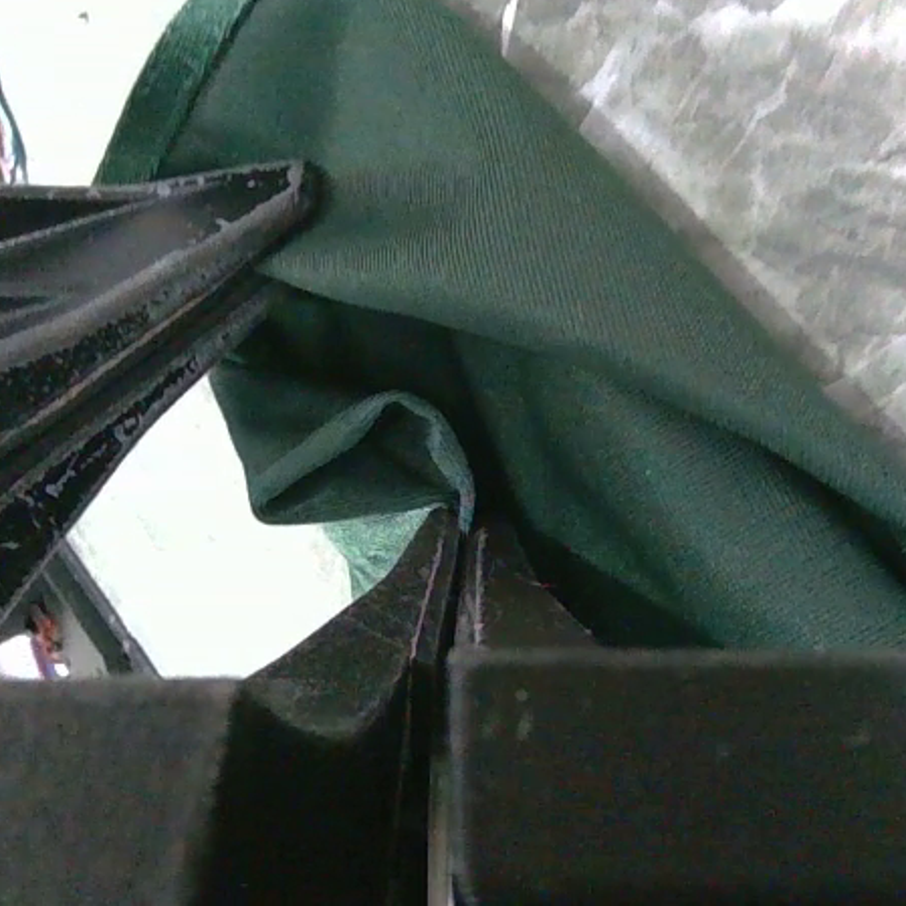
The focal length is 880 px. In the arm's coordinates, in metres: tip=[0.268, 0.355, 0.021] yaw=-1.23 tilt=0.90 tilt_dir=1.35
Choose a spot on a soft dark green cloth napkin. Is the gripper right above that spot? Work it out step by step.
Soft dark green cloth napkin: at (511, 362)
Where the gripper would land: (509, 509)
Offset right in the image ≈ 0.013 m
Offset up in the image ≈ 0.035 m
Image right, in the arm's axes = (cos(yaw), sin(yaw)) = (cos(-1.23), sin(-1.23)) = (0.334, -0.942)
Image up, in the arm's axes = (-sin(yaw), cos(yaw)) = (0.942, 0.334)
Move = offset right × image right + offset up × image up = 0.013 × (0.334, -0.942) + 0.035 × (0.942, 0.334) = (0.037, -0.001) m
Goal = tip + move = (0.268, 0.355) + (0.037, -0.001) = (0.305, 0.354) m
Length of the move = √(0.037² + (-0.001)²) = 0.037 m
Lined up (within 0.02 m)? 0.037 ≥ 0.02, so no
